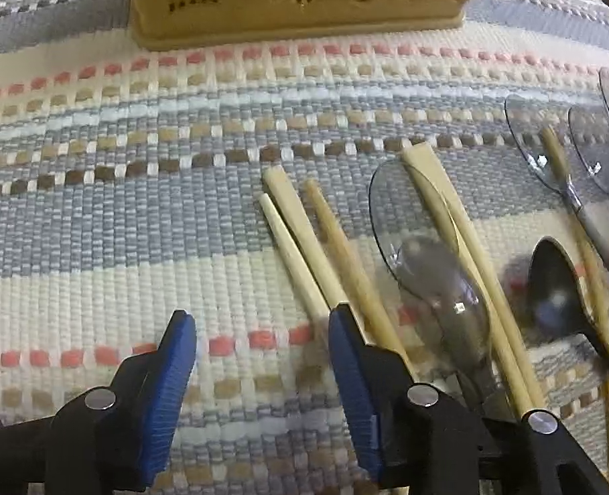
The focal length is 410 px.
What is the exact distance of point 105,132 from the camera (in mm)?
151

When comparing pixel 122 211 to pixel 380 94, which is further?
pixel 380 94

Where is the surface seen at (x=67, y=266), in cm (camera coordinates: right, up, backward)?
(-8.4, -0.8, -13.0)

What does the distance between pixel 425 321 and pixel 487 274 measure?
34 millimetres

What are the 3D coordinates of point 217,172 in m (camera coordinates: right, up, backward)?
(-0.033, 0.028, -0.152)

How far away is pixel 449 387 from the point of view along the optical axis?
13.7 cm

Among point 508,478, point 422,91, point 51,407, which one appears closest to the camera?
point 508,478

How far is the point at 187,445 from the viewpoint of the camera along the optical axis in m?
0.118

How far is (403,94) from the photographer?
0.180 m

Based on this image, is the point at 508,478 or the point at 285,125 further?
the point at 285,125

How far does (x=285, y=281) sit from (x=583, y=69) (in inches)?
10.05

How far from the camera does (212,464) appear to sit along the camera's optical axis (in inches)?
4.59

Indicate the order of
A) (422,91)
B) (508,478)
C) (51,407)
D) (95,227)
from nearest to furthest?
(508,478) < (51,407) < (95,227) < (422,91)

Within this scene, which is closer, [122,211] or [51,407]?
[51,407]

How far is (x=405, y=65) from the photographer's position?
0.613 ft

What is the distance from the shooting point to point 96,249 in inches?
5.30

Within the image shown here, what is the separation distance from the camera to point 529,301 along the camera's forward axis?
14.1 cm

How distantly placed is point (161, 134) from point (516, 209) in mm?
156

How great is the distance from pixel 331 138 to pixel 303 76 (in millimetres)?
36

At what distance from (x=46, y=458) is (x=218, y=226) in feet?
0.331

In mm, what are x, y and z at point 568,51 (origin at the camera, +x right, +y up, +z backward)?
(192, 133, -224)

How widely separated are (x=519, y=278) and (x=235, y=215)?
4.67 inches

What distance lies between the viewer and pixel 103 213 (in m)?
0.139
